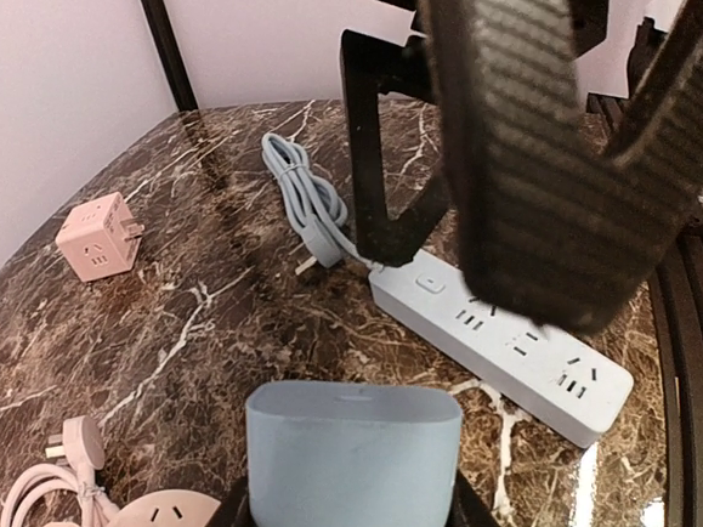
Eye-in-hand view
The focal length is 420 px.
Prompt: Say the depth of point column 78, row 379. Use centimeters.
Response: 27.1 cm

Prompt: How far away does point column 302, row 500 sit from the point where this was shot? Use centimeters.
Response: 6.8 cm

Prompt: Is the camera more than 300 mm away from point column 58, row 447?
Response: no

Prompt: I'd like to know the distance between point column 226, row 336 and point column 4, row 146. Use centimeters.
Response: 47.6 cm

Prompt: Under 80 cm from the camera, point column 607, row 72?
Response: yes

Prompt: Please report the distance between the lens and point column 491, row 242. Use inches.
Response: 1.2 in

